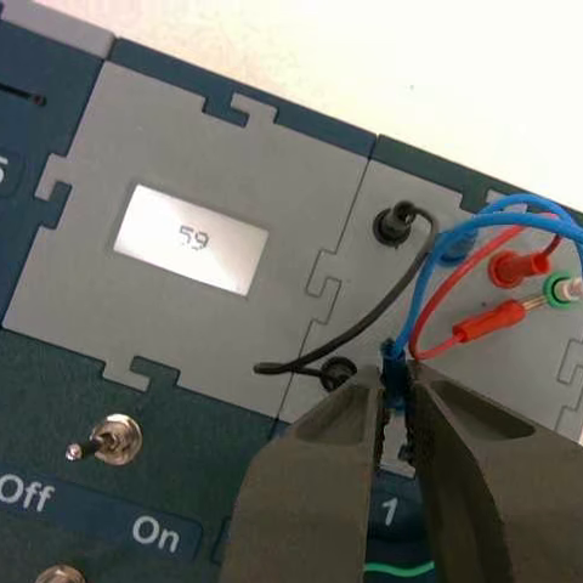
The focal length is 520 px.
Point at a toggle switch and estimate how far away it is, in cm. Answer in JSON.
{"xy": [113, 441], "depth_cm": 17.3}
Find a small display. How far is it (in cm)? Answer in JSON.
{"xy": [192, 238], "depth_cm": 18.5}
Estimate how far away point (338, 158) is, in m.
0.191
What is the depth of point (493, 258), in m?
0.194
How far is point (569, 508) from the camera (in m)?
0.071
